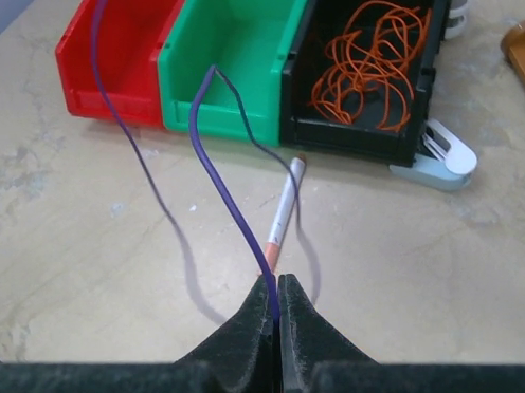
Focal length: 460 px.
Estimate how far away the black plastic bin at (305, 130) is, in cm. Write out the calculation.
True span ≈ 12.0 cm
Edge pixels: (292, 46), (434, 71)
Span in the image = √((434 − 292)² + (71 − 46)²) = 144 px
Depth = focal length × true span / span in the image = 460 × 12.0 / 144 = 38.3 cm
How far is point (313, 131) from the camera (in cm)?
40.6
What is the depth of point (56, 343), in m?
0.427
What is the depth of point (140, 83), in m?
0.524
